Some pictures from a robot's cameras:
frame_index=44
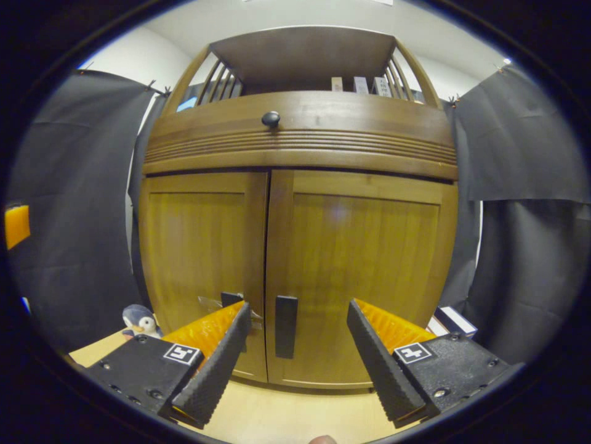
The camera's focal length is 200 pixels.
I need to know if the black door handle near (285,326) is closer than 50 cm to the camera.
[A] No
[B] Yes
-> B
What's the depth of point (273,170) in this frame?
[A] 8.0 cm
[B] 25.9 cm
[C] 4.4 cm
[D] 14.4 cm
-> B
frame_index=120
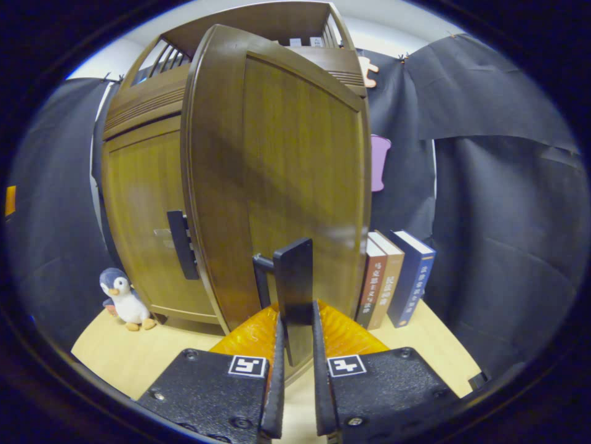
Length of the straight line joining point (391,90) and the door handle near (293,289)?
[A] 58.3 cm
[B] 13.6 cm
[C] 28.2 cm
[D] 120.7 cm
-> D
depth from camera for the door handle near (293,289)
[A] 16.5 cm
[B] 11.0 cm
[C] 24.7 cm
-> B
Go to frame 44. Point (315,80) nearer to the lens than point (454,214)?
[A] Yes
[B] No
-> B
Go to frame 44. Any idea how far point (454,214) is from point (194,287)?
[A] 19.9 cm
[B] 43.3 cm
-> B
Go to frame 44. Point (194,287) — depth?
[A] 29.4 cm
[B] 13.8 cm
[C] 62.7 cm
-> A
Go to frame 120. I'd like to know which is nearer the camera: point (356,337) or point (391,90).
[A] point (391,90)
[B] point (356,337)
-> B
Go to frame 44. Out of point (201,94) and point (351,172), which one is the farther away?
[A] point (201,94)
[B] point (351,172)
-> A
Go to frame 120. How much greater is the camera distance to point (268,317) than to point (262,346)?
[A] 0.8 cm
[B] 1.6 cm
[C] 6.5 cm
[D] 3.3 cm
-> D
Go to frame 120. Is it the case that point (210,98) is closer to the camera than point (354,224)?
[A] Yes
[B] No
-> A
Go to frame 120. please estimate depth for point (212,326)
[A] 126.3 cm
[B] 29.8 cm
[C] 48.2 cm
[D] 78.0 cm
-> C
